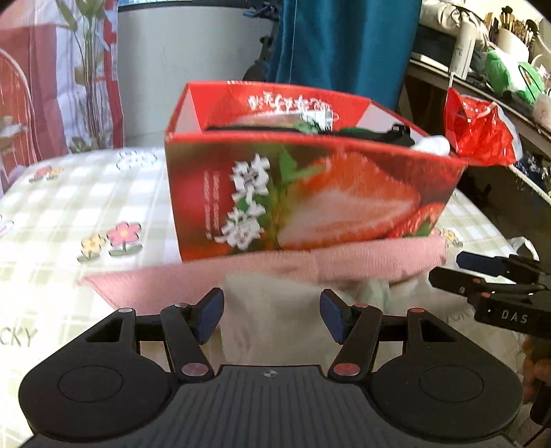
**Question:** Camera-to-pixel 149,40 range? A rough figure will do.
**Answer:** Its depth is about 124 cm.

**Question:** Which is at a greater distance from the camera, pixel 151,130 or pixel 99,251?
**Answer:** That would be pixel 151,130.

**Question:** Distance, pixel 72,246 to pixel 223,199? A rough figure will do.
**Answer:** I get 19 cm.

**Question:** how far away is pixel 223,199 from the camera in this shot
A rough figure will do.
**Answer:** 19 cm or so.

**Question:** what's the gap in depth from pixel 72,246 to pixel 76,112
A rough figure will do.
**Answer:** 28 cm farther.

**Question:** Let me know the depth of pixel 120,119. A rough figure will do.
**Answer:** Roughly 78 cm from the viewpoint.

